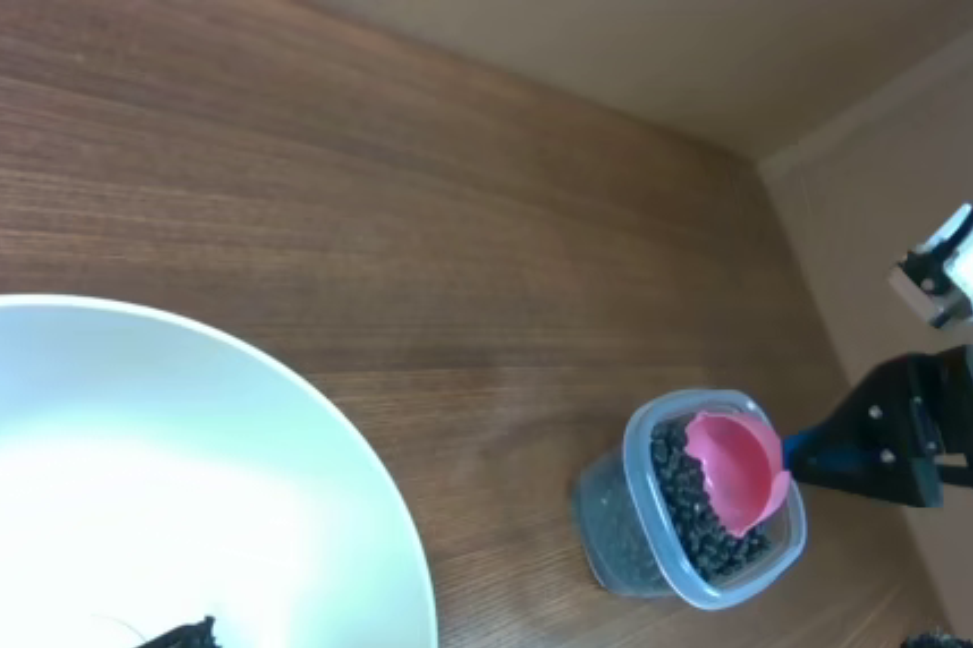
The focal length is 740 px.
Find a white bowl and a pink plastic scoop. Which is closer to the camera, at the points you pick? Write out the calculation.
White bowl: at (119, 486), depth ~ 23.6 cm
Pink plastic scoop: at (733, 442), depth ~ 45.0 cm
Comparison: 23.6 < 45.0
Closer: white bowl
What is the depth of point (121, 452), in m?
0.228
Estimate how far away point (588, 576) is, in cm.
42.1
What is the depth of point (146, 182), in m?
0.316
